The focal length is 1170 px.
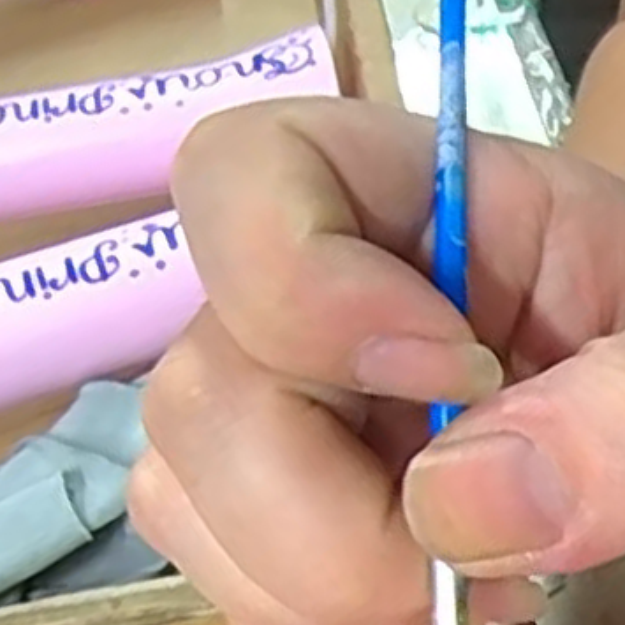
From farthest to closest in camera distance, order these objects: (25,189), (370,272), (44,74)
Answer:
1. (44,74)
2. (25,189)
3. (370,272)

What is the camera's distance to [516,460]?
0.124m

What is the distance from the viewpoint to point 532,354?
0.150 meters

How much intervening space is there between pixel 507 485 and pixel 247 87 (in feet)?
0.790

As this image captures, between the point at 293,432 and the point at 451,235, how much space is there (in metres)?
0.029

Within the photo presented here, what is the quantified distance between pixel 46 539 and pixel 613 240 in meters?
0.175

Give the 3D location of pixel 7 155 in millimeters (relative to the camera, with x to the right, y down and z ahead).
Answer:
(-88, -46, 342)

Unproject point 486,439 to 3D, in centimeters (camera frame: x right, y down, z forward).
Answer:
(1.9, 1.3, 12.6)

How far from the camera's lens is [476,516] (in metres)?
0.123

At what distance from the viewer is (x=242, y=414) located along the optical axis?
0.131 metres

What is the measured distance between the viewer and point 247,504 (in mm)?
131

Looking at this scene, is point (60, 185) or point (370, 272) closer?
point (370, 272)

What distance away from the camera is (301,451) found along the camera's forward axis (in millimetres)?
130

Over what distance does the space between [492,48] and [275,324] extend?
311 millimetres

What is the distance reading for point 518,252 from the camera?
0.470 ft

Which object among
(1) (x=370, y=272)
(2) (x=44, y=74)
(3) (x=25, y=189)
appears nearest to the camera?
(1) (x=370, y=272)

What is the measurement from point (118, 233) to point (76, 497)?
0.068 meters

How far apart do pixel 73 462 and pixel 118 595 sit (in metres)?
0.056

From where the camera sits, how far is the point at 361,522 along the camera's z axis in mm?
129

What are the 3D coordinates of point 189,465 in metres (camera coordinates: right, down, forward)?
(-0.014, 0.017, 0.134)

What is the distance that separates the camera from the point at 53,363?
301 millimetres

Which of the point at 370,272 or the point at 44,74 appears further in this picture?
the point at 44,74
